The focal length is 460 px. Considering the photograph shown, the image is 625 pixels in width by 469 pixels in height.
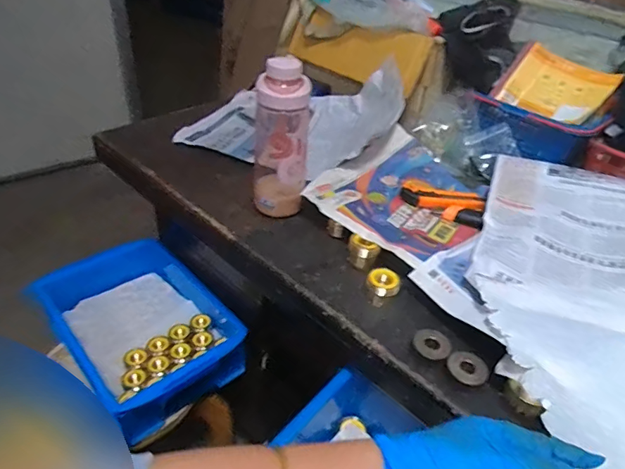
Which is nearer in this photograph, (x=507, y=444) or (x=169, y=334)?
(x=507, y=444)

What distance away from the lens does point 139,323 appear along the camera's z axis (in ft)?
2.827

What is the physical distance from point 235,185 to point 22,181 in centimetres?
167.1

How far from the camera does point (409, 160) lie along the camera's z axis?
755 mm

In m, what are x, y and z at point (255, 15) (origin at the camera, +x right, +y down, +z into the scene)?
(-0.125, -0.482, 1.005)

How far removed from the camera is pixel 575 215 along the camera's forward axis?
0.637 m

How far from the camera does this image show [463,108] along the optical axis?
85.5cm

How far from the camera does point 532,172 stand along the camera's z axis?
694mm

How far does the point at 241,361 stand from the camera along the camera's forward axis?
2.644 ft

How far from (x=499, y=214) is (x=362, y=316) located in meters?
0.243

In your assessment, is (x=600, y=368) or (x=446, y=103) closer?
(x=600, y=368)

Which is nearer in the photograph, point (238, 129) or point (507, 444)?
point (507, 444)

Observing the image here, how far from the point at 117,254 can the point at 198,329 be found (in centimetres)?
23.3

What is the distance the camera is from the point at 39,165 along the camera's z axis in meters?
2.006

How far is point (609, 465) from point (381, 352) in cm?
21.5

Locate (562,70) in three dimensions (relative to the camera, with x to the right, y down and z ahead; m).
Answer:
(0.440, -0.290, 0.805)

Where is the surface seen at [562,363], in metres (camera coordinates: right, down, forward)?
(0.233, 0.121, 0.427)

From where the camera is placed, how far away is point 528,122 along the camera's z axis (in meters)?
0.798

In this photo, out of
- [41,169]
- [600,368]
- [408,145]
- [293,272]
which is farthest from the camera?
[41,169]

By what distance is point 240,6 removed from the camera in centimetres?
103.4

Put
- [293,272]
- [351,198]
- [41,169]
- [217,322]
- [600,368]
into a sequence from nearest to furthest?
[600,368]
[293,272]
[351,198]
[217,322]
[41,169]

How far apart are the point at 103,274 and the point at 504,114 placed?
81.3cm

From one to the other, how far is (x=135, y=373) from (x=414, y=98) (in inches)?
26.66
